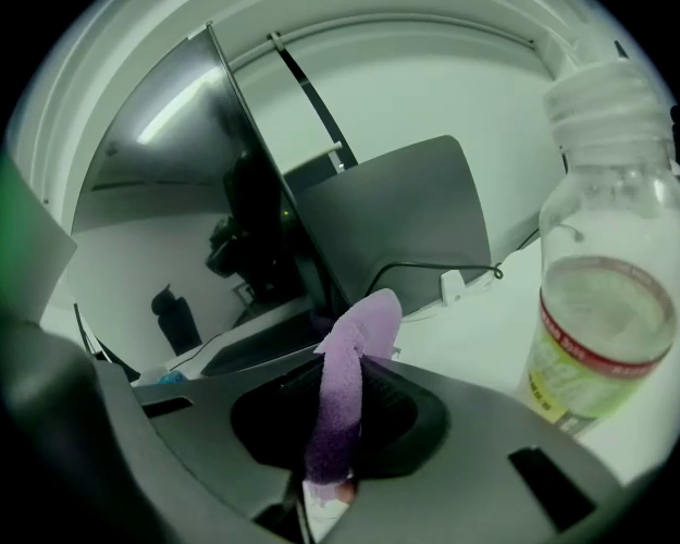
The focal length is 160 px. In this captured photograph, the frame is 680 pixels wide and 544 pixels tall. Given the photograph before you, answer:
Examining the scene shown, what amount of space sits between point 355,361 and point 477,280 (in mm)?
294

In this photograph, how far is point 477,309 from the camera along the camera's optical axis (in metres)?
0.216

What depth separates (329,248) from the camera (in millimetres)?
229

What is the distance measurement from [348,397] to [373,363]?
0.025m

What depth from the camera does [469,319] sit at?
208mm

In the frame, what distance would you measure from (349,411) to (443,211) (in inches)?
10.36

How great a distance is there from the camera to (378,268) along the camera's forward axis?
9.43 inches

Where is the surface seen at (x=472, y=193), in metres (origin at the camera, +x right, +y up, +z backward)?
(0.210, 0.126, -0.204)

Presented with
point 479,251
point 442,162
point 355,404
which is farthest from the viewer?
point 479,251

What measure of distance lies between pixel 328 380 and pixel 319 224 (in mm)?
185

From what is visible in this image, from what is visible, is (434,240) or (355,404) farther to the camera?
(434,240)

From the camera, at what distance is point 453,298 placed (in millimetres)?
251

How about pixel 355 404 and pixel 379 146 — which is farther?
pixel 379 146

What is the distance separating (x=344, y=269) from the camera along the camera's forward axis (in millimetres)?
239

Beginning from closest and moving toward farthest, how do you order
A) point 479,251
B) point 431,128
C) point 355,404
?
1. point 355,404
2. point 479,251
3. point 431,128

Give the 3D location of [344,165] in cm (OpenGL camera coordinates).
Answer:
(1.2, 33.0, -46.2)

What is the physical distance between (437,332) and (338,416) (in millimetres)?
207

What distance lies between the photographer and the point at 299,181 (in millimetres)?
474

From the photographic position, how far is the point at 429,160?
19.0cm

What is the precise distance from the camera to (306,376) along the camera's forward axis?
0.076 m

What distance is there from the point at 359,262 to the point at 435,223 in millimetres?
129

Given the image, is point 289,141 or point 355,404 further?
point 289,141

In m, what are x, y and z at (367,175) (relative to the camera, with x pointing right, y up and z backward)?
(0.035, 0.127, -0.198)
